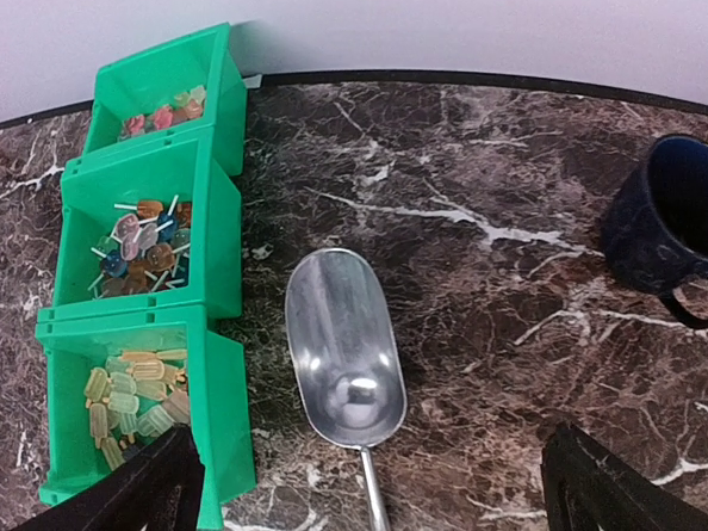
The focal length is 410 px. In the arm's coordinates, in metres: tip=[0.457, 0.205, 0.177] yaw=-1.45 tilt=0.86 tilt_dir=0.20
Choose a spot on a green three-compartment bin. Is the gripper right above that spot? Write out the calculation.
Green three-compartment bin: pixel (186, 160)
Going straight down, the gripper lands at: (394, 431)
Error right in the image: about -0.138 m
Error up in the image: about 0.171 m
Image right, in the arm's axes = (cos(yaw), sin(yaw)) = (cos(-1.45), sin(-1.45)) = (0.121, -0.993)
Image up, in the arm's axes = (-sin(yaw), cos(yaw)) = (0.993, 0.121)
Move = error right * image right + error up * image up = -0.138 * (0.121, -0.993) + 0.171 * (0.993, 0.121) = (0.153, 0.158) m
Target = tip + move = (0.457, 0.205) + (0.153, 0.158) = (0.610, 0.363) m
Distance to move = sqrt(0.153^2 + 0.158^2) = 0.220 m
Lined up (within 0.02 m)? 0.220 >= 0.02, so no
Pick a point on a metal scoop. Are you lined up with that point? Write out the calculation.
Metal scoop: pixel (342, 349)
Going straight down, the gripper lands at: (394, 431)
Error right in the image: about -0.028 m
Error up in the image: about 0.048 m
Image right, in the arm's axes = (cos(yaw), sin(yaw)) = (cos(-1.45), sin(-1.45)) = (0.121, -0.993)
Image up, in the arm's axes = (-sin(yaw), cos(yaw)) = (0.993, 0.121)
Move = error right * image right + error up * image up = -0.028 * (0.121, -0.993) + 0.048 * (0.993, 0.121) = (0.044, 0.034) m
Target = tip + move = (0.457, 0.205) + (0.044, 0.034) = (0.501, 0.239) m
Distance to move = sqrt(0.044^2 + 0.034^2) = 0.056 m
Lined up (within 0.02 m)? 0.056 >= 0.02, so no
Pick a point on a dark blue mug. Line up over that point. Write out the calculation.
Dark blue mug: pixel (679, 215)
Going straight down, the gripper lands at: (394, 431)
Error right in the image: about 0.223 m
Error up in the image: about 0.129 m
Image right, in the arm's axes = (cos(yaw), sin(yaw)) = (cos(-1.45), sin(-1.45)) = (0.121, -0.993)
Image up, in the arm's axes = (-sin(yaw), cos(yaw)) = (0.993, 0.121)
Move = error right * image right + error up * image up = 0.223 * (0.121, -0.993) + 0.129 * (0.993, 0.121) = (0.155, -0.206) m
Target = tip + move = (0.457, 0.205) + (0.155, -0.206) = (0.612, -0.001) m
Distance to move = sqrt(0.155^2 + (-0.206)^2) = 0.258 m
Lined up before the move (within 0.02 m)? 0.258 >= 0.02, so no
